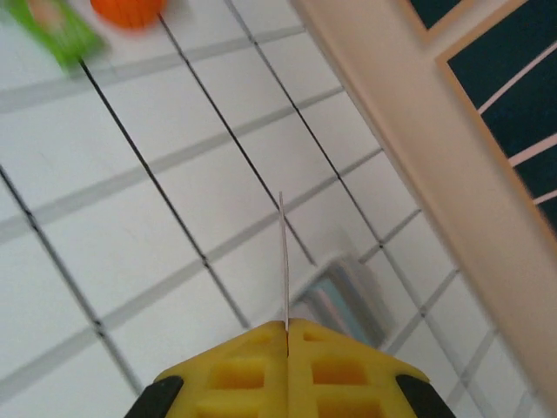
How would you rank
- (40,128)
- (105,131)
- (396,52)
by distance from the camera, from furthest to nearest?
1. (396,52)
2. (105,131)
3. (40,128)

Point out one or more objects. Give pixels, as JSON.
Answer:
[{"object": "thin credit card", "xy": [284, 261]}]

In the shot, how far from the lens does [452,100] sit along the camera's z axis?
0.423 m

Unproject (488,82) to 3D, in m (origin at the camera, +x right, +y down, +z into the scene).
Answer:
(0.240, -0.149, 0.389)

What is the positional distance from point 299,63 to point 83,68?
25.9cm

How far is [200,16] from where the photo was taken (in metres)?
0.400

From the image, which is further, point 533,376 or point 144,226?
point 533,376

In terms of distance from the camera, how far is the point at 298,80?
0.444 meters

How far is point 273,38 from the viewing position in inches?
17.49

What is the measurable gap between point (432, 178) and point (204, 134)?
323 millimetres

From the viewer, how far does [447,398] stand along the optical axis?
40.6cm

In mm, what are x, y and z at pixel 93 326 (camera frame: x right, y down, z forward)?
(-143, 88, 264)

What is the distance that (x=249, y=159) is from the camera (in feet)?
1.230

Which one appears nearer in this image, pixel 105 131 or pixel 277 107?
pixel 105 131

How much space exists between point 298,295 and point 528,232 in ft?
1.084

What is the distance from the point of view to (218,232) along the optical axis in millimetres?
334

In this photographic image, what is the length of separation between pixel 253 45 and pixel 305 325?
0.415 m

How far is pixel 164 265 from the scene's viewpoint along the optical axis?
0.301 meters
